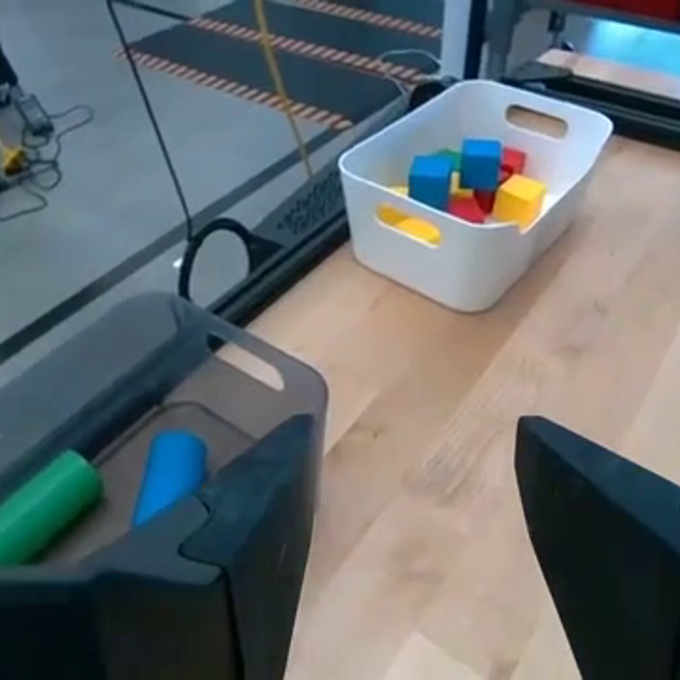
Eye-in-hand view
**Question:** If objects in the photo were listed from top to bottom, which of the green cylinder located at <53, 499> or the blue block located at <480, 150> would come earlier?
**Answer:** the blue block

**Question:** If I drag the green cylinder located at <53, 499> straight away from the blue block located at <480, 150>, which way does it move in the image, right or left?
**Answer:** left

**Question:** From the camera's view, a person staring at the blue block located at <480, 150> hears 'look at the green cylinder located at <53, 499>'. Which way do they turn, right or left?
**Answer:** left

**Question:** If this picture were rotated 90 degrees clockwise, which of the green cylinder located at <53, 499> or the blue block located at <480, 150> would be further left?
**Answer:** the green cylinder

